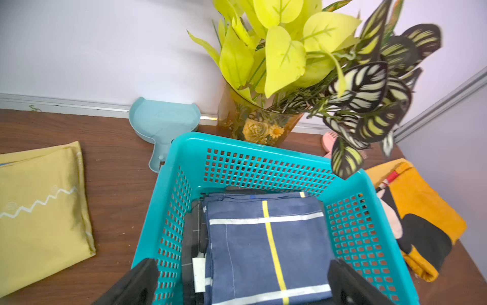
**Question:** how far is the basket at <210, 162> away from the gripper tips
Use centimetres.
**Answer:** approx. 20.2 centimeters

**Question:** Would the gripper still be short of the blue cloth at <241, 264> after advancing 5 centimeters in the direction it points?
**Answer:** yes

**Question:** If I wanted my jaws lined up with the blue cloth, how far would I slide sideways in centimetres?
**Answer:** 0.3 centimeters to the left

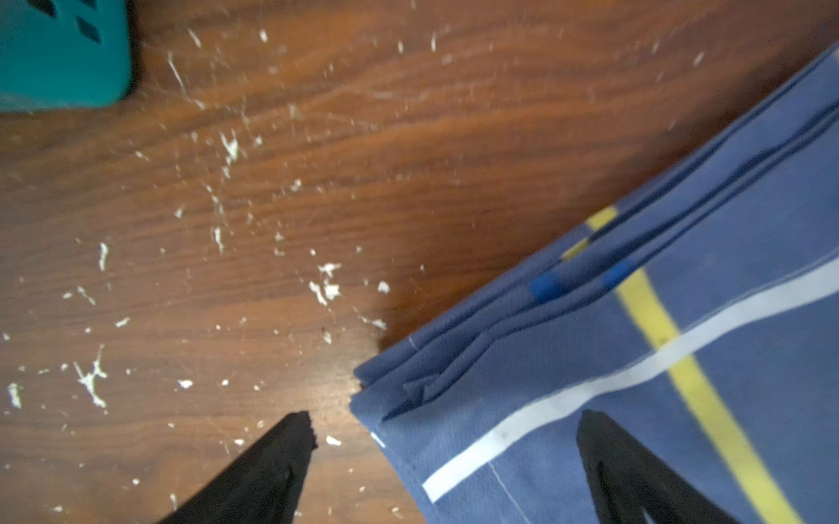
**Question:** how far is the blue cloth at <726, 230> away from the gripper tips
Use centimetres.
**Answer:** approx. 11.8 centimeters

